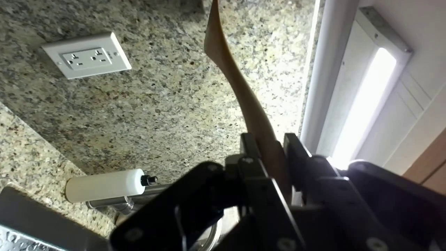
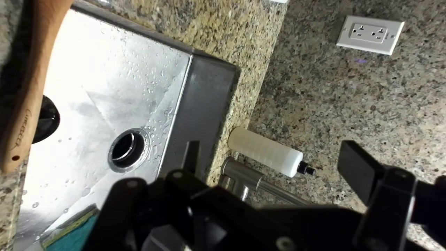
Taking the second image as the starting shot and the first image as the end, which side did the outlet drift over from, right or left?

right

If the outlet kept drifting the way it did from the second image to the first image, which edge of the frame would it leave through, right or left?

left

